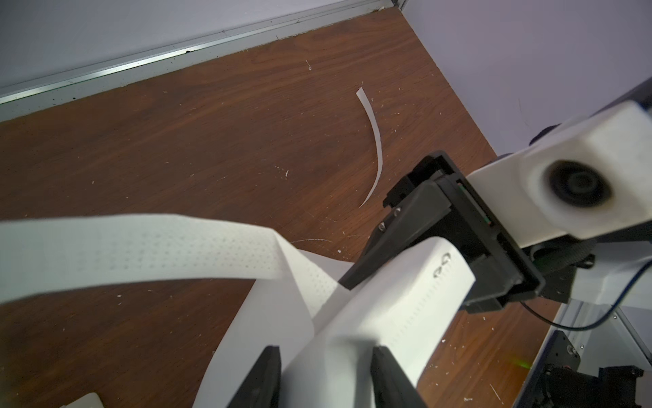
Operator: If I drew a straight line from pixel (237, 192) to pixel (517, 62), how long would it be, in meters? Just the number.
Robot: 0.57
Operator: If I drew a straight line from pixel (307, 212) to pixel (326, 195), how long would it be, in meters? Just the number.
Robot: 0.04
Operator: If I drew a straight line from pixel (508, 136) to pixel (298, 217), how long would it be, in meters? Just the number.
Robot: 0.52
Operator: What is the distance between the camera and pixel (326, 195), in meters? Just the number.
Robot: 0.36
